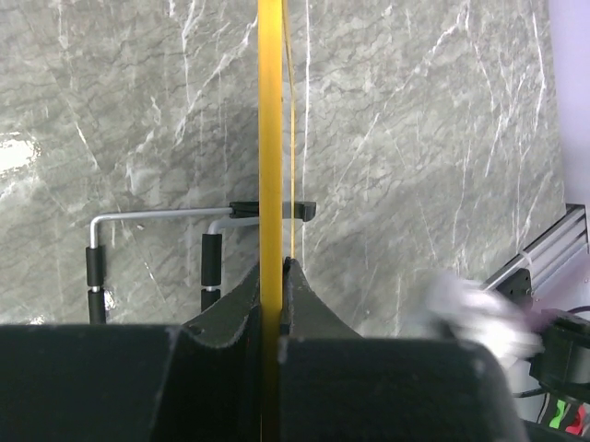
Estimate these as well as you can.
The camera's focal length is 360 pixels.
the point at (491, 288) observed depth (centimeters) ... 48.9
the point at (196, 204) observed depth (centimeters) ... 28.2
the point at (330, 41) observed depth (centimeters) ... 32.3
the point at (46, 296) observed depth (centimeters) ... 23.9
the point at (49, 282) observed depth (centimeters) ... 23.9
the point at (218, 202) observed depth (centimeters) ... 29.1
